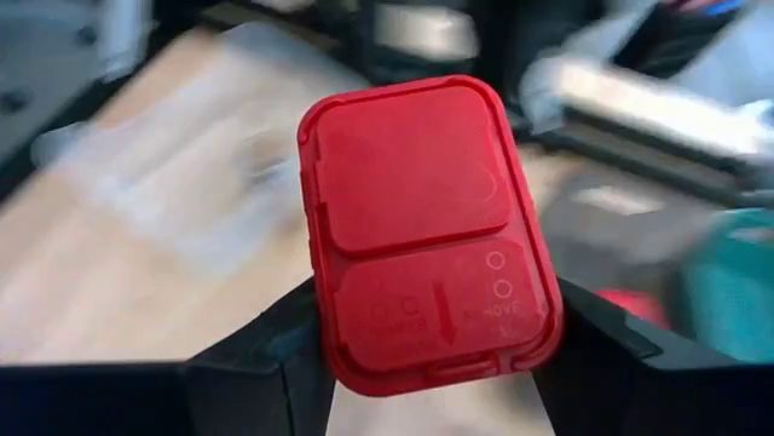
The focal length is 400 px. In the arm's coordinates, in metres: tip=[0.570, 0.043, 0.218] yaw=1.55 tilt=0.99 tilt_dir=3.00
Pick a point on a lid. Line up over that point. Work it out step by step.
Lid: at (416, 207)
Where the gripper would land: (423, 285)
Gap right in the picture ≈ -0.009 m
Gap up in the picture ≈ 0.003 m
Picture right, in the arm's axes = (cos(yaw), sin(yaw)) = (cos(1.55), sin(1.55)) = (0.021, 1.000)
Picture up, in the arm's axes = (-sin(yaw), cos(yaw)) = (-1.000, 0.021)
Move = gap right · picture right + gap up · picture up = -0.009 · (0.021, 1.000) + 0.003 · (-1.000, 0.021) = (-0.003, -0.009) m
Goal = tip + move = (0.570, 0.043) + (-0.003, -0.009) = (0.567, 0.034) m
Length of the move = √((-0.003)² + (-0.009)²) = 0.009 m
Lined up before moving (within 0.02 m)? 0.009 < 0.02, so yes
